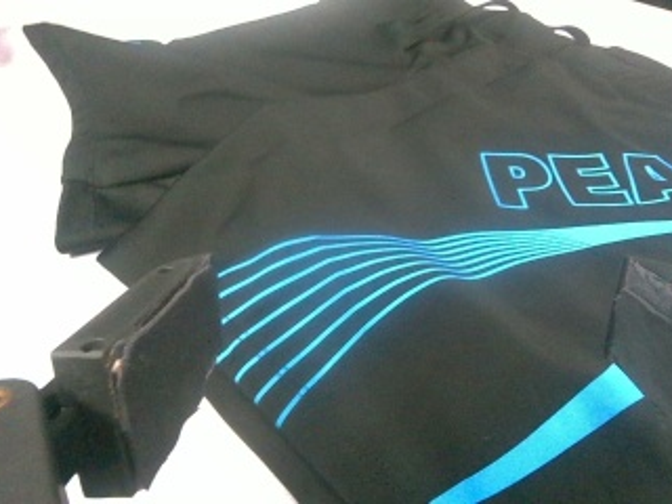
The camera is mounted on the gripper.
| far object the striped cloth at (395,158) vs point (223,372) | the striped cloth at (395,158) |
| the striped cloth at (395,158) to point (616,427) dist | 14.6 centimetres |
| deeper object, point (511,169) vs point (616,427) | point (511,169) |
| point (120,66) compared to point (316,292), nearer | point (316,292) |
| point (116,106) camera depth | 28.2 centimetres |
